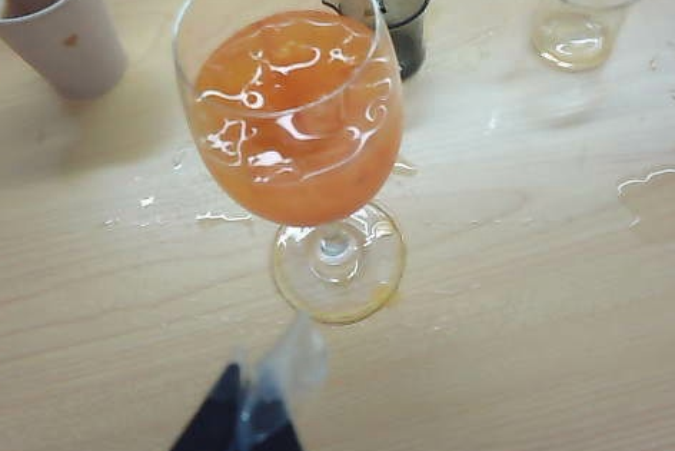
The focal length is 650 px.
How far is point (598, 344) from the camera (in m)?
0.326
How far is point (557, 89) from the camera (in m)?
0.404
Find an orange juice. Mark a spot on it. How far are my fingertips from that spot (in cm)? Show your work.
Where the fingertips would meet: at (246, 391), depth ≈ 9.5 cm
Orange juice: at (295, 118), depth ≈ 19.7 cm
Ahead = object depth − fingertip depth = 19.7 − 9.5 = 10.2 cm
Right of the fingertips ≈ 0.5 cm
Down from the fingertips ≈ -4.2 cm
Distance = √(ahead² + right² + down²) = √(10.2² + 0.5² + (-4.2)²) = 11.0 cm
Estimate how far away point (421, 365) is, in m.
0.332
